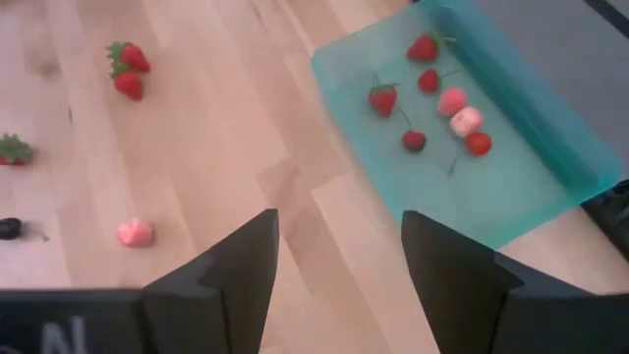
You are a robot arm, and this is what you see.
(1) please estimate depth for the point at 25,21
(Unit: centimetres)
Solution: Roughly 49 centimetres
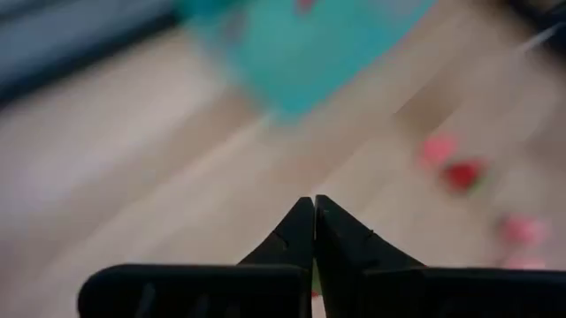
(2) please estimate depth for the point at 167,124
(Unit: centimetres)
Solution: Roughly 29 centimetres
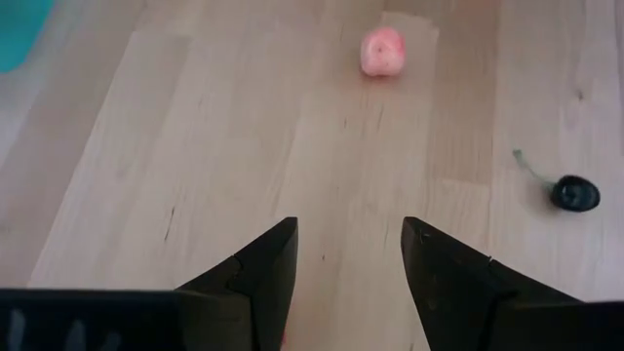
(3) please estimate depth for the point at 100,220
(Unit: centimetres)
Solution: Roughly 20 centimetres
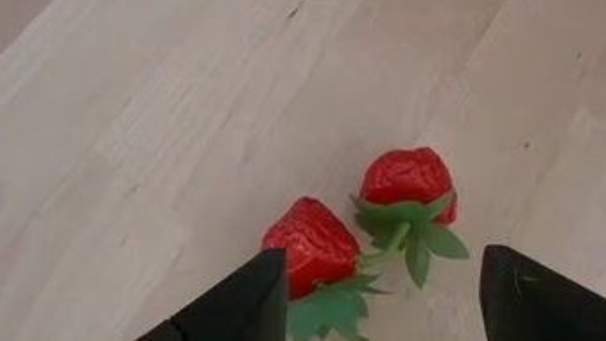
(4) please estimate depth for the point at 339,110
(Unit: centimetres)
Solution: Roughly 21 centimetres
